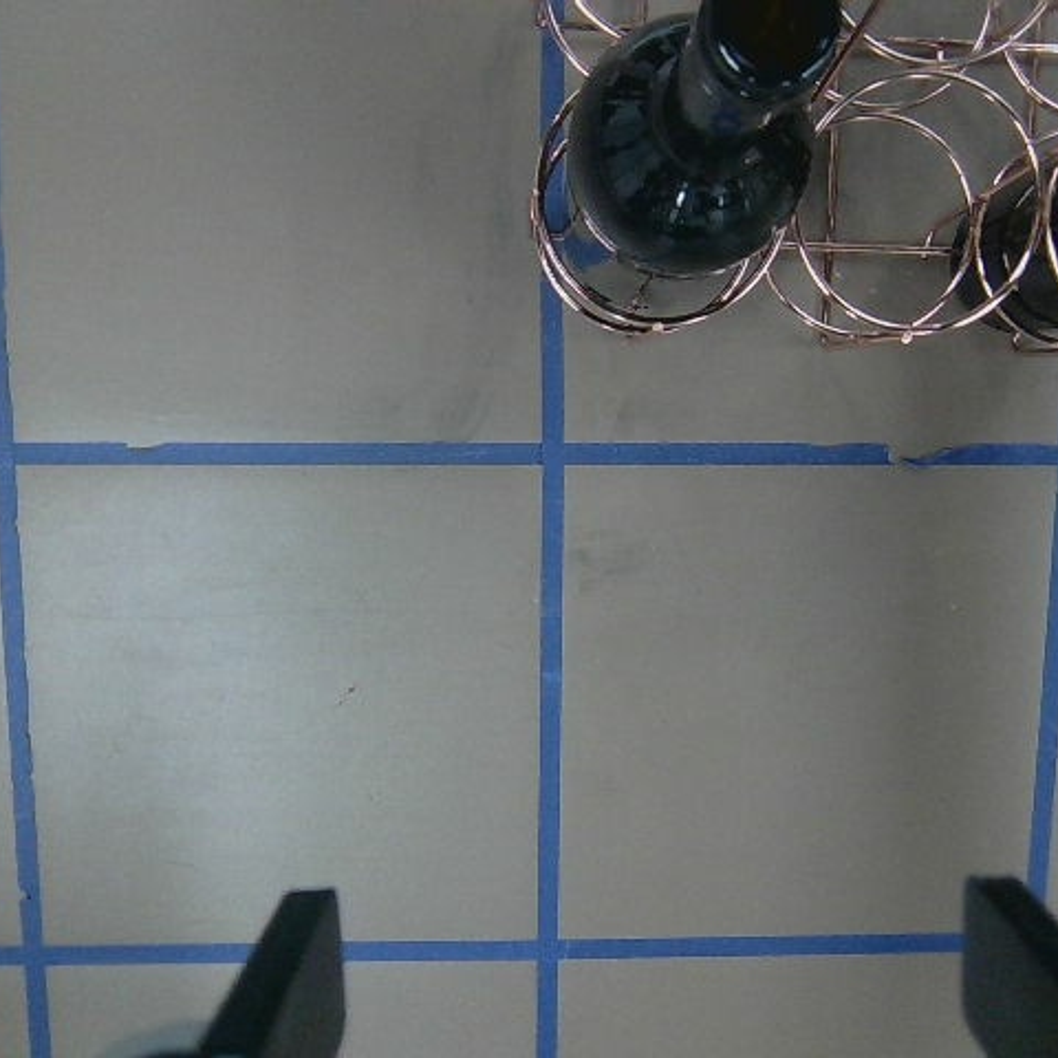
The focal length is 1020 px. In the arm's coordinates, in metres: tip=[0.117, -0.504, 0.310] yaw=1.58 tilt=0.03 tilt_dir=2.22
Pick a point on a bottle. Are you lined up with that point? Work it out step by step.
Bottle: pixel (688, 126)
Where the gripper would land: (580, 606)
Offset right in the picture ~ 0.022 m
Offset up in the picture ~ 0.150 m
Picture right, in the arm's axes = (cos(yaw), sin(yaw)) = (cos(1.58), sin(1.58)) = (-0.009, 1.000)
Picture up, in the arm's axes = (-sin(yaw), cos(yaw)) = (-1.000, -0.009)
Move = offset right * picture right + offset up * picture up = 0.022 * (-0.009, 1.000) + 0.150 * (-1.000, -0.009) = (-0.150, 0.021) m
Goal = tip + move = (0.117, -0.504) + (-0.150, 0.021) = (-0.033, -0.483) m
Length of the move = sqrt((-0.150)**2 + 0.021**2) = 0.151 m
Lined up (within 0.02 m)? 0.151 >= 0.02, so no
